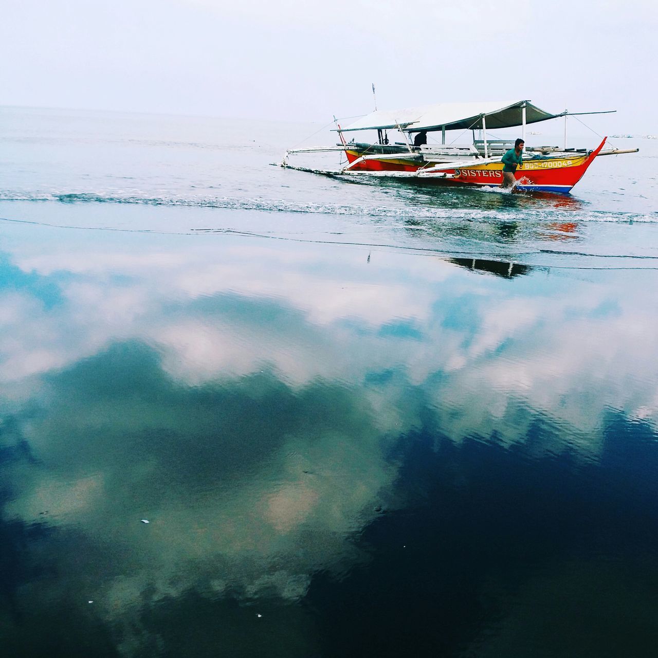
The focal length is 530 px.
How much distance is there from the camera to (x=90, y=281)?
7520 mm

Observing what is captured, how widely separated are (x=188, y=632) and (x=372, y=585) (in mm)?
934

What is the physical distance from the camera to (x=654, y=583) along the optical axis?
287 cm

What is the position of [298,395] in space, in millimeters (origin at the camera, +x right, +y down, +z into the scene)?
(-265, 582, 4648)

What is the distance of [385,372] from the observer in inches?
200

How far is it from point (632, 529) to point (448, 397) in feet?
5.83

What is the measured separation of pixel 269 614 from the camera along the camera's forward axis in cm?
257

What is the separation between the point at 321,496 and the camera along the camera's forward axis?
11.1 feet

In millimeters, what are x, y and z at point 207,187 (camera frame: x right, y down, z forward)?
(-4758, -5523, 20641)

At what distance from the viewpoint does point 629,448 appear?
4051 millimetres

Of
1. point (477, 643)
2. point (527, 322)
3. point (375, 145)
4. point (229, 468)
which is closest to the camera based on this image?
point (477, 643)

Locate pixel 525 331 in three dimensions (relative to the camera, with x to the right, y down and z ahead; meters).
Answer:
(2.36, 0.03, 6.32)

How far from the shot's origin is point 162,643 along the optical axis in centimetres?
241

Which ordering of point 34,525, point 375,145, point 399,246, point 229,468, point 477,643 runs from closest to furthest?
point 477,643
point 34,525
point 229,468
point 399,246
point 375,145

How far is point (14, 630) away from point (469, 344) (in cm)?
471

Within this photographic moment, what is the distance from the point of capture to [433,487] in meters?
3.53

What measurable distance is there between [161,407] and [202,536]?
1579 millimetres

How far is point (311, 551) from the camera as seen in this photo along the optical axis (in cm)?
296

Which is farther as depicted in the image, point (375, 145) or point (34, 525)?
point (375, 145)

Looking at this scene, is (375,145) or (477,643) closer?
(477,643)

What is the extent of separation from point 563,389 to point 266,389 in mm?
2745

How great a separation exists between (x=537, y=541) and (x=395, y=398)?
1.79m

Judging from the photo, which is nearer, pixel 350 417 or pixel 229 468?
pixel 229 468
